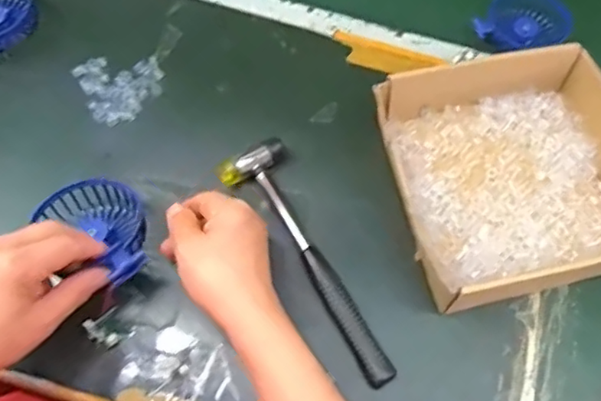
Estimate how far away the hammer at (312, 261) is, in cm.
49.5
